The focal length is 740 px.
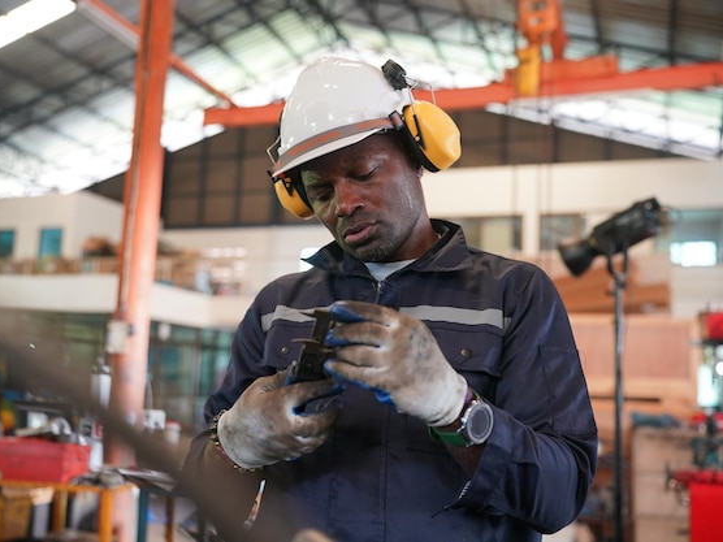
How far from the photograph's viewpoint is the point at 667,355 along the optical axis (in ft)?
20.8

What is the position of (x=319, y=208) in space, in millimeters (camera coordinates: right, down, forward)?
(-83, -122, 1441)

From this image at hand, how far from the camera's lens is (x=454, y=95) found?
953 cm

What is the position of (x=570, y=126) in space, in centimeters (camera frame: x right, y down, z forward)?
(484, -335, 1706)

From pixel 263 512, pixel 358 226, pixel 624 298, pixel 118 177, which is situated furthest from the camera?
pixel 118 177

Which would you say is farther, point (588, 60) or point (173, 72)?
point (173, 72)

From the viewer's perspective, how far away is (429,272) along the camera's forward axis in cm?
134

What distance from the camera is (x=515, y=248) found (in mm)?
13372

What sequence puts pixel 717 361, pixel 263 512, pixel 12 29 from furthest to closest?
pixel 12 29, pixel 717 361, pixel 263 512

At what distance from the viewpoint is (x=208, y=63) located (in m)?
16.4

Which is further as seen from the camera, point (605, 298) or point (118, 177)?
point (118, 177)

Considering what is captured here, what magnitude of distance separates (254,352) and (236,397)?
10cm

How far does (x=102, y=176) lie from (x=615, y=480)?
58.2 feet

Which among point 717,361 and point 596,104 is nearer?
point 717,361

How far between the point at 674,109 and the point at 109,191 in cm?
1409

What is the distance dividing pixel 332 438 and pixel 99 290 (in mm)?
11941

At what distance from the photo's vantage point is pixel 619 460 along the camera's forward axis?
3.53 meters

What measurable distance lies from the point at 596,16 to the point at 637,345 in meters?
7.79

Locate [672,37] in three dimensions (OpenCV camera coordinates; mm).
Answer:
(5248, -3945, 12400)

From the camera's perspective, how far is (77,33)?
12851 millimetres

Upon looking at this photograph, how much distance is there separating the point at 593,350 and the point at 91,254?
10208mm

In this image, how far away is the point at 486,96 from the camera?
9261 mm

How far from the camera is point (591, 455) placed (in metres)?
1.19
